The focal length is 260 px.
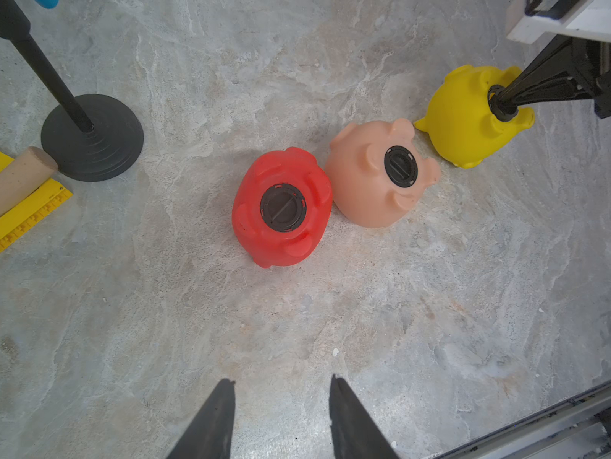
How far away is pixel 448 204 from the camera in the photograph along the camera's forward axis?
395mm

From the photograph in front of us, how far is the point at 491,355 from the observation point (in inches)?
13.36

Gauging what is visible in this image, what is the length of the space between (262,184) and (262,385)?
200mm

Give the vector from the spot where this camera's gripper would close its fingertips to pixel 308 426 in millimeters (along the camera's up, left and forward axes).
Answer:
(-143, -11, 174)

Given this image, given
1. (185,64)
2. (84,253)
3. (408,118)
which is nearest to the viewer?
(84,253)

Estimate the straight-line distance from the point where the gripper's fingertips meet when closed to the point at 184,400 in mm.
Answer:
223

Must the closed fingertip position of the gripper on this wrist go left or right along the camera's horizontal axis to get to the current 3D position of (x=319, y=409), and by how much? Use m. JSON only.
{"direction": "right", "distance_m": 0.023}

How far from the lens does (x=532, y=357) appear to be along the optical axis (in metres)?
0.35

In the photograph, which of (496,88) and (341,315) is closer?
(341,315)

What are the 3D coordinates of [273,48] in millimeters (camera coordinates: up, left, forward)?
(269, 53, 416)

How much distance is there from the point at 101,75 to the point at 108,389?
0.37 meters

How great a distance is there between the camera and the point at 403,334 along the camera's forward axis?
0.32 metres

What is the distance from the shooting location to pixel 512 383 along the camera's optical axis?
0.33 m

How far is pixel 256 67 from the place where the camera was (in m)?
0.40

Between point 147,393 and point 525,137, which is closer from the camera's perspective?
point 147,393

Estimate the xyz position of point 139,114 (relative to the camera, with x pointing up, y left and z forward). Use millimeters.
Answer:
(144, 223, 331)

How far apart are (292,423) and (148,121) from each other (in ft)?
1.27

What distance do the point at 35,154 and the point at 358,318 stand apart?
0.39m

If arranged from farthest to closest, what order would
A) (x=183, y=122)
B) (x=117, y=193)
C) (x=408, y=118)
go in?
(x=408, y=118) → (x=183, y=122) → (x=117, y=193)

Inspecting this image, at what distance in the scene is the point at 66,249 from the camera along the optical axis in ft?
0.86

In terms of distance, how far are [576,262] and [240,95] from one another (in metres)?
0.55

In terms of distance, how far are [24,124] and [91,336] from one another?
10.37 inches

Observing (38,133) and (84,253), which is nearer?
(84,253)

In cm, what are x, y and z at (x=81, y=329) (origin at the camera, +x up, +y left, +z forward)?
(-9.8, 23.5, 24.4)

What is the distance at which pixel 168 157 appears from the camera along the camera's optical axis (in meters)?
0.32

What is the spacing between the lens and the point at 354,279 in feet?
1.07

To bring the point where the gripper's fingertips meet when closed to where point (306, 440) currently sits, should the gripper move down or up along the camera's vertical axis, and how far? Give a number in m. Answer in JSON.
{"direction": "down", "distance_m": 0.154}
